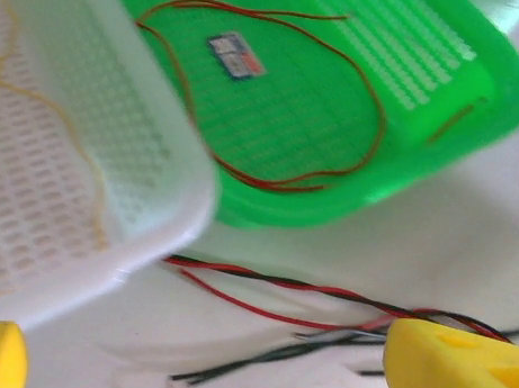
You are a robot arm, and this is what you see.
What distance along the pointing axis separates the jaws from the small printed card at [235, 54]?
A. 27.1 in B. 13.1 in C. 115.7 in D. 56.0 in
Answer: B
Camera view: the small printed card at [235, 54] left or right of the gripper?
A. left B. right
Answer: B
